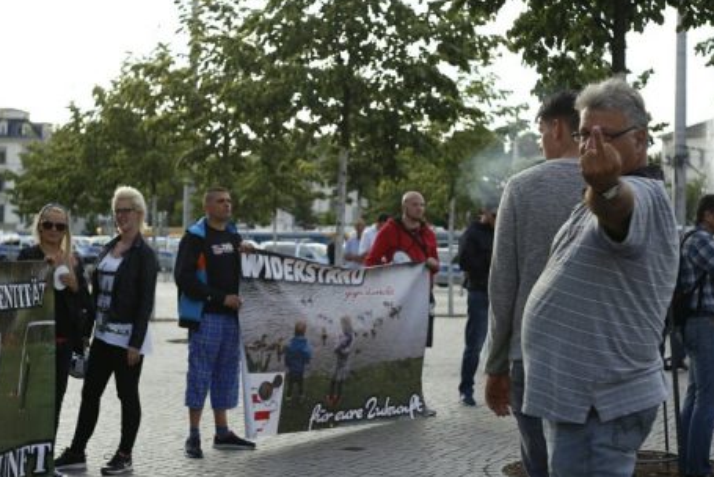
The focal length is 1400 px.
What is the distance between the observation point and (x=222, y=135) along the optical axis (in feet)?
71.5

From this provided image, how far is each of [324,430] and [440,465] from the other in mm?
2094

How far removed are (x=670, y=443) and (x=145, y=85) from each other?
16.1 metres

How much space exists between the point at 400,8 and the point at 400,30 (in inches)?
12.3

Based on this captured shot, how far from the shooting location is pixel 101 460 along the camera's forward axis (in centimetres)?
990

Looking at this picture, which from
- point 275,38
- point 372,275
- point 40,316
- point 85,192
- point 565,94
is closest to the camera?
point 565,94

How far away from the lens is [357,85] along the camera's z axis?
1990cm

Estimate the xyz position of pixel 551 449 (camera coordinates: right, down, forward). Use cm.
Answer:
(58, 63, 417)

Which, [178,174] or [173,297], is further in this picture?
[173,297]

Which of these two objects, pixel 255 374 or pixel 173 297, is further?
pixel 173 297

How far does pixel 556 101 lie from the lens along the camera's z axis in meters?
5.33

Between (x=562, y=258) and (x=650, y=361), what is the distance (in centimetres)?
40

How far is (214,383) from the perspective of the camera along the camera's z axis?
10.6 metres

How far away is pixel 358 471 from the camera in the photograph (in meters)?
9.50

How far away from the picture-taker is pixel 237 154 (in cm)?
2183

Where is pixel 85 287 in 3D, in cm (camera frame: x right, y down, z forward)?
(-185, 34, 954)

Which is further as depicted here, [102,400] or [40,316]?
[102,400]

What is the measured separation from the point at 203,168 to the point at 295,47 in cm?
335

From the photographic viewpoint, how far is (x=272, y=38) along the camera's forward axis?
792 inches

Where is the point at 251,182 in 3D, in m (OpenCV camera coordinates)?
(-2.16, -1.15, 28.79)

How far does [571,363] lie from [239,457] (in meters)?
6.39

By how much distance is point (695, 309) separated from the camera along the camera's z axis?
8.87 m

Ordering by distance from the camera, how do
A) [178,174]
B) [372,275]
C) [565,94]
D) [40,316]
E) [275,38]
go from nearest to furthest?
[565,94] < [40,316] < [372,275] < [275,38] < [178,174]
